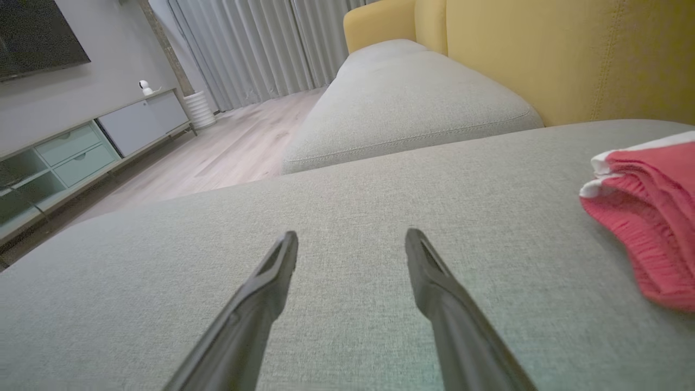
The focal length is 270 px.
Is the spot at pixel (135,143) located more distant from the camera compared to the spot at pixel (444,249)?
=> yes
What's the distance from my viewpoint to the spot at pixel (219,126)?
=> approx. 115.9 in
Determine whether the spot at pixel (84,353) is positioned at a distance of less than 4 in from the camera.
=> no
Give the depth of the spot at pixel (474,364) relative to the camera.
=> approx. 2.3 in
